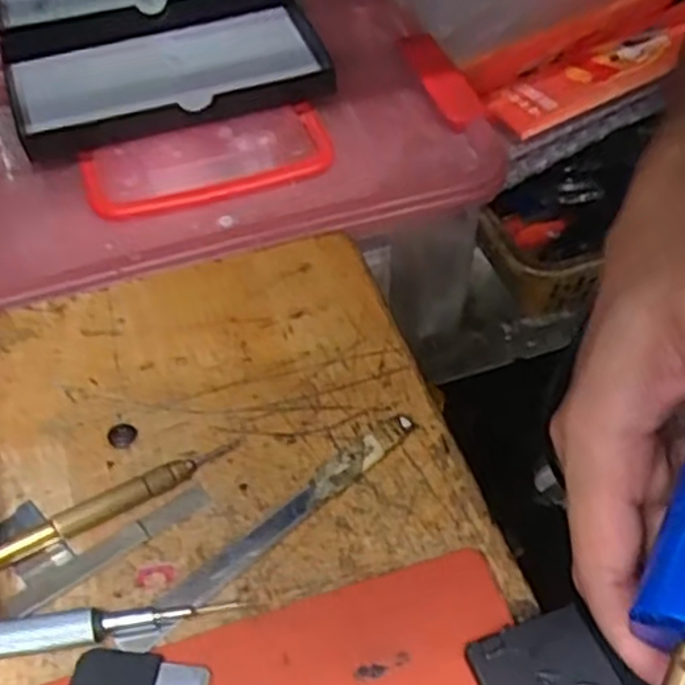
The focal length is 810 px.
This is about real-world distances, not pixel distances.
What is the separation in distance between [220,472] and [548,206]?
0.407 m

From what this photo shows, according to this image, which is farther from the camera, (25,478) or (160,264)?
(160,264)

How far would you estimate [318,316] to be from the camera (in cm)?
34.3

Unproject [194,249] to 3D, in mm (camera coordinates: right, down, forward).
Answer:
(-72, -43, 412)

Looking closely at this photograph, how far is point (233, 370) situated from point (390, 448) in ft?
0.239

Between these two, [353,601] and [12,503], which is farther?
[12,503]

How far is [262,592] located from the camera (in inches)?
10.29

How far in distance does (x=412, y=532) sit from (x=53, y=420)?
144 mm

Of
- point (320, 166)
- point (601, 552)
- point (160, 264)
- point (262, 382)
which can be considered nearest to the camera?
point (601, 552)

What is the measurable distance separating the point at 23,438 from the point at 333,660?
14.8cm

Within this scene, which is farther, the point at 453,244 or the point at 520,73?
the point at 520,73

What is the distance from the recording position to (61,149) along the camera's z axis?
45.6 cm

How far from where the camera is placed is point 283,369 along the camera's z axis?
0.326m

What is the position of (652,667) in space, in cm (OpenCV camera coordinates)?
(9.0, 9.4, 22.1)

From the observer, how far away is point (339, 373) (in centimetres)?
32.3

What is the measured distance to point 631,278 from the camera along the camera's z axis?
24.5cm

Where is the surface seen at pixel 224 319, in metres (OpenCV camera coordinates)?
(-0.049, -0.008, 0.344)

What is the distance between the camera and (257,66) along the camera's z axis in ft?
1.644

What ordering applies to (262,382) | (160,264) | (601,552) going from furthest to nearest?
1. (160,264)
2. (262,382)
3. (601,552)

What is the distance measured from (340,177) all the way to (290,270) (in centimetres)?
10.5

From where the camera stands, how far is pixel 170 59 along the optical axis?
1.693ft

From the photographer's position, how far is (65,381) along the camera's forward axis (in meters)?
0.323

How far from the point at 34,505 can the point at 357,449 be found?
11.7 cm
